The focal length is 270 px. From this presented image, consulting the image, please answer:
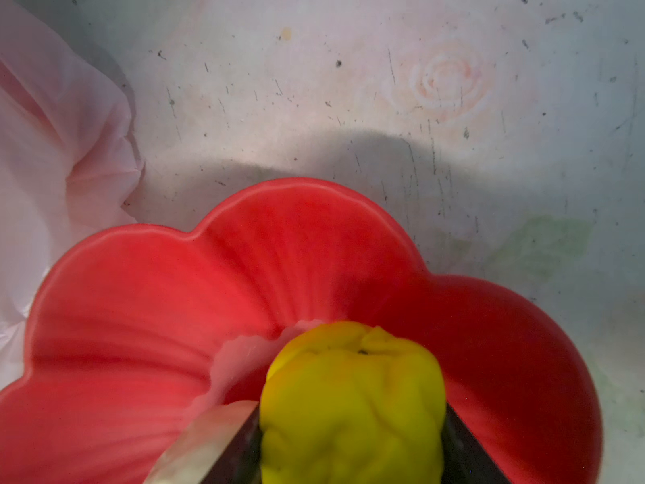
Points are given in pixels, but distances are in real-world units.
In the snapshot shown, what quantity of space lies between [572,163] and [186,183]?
204 mm

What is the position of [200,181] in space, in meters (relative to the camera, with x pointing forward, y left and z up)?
(0.162, 0.068, 0.032)

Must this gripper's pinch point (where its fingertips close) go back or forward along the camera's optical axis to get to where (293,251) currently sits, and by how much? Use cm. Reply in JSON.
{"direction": "forward", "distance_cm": 2.7}

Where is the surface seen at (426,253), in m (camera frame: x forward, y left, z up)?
(0.137, -0.055, -0.006)

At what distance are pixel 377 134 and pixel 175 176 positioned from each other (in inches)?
4.57

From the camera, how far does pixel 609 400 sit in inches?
4.69

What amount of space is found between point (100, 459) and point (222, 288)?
105 millimetres

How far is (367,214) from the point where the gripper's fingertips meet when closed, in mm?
63

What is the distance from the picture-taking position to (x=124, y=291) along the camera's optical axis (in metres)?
0.12

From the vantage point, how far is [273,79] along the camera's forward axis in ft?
0.51

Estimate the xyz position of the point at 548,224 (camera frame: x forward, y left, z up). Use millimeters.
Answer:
(126, -113, 8)

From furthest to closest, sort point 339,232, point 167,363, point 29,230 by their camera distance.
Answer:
point 167,363, point 29,230, point 339,232

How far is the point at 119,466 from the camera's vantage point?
0.483ft

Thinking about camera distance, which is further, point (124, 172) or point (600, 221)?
point (124, 172)

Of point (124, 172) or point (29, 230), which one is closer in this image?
point (29, 230)

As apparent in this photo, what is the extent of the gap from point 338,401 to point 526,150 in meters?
0.14

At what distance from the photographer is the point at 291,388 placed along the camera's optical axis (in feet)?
0.24

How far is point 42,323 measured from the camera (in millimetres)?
117

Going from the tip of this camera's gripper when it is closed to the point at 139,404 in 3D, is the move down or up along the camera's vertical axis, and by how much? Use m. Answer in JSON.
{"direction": "down", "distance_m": 0.025}

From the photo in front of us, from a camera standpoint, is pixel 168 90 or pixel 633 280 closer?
pixel 633 280

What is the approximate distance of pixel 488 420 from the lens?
107 millimetres

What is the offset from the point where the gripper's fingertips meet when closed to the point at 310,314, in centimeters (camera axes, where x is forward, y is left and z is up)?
(5.1, 1.4, 1.8)

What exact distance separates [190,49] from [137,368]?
0.532ft

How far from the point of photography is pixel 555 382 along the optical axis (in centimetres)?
8.4

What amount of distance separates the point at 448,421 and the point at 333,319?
0.07m

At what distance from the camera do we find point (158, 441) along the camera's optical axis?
155 millimetres

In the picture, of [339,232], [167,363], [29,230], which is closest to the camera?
[339,232]
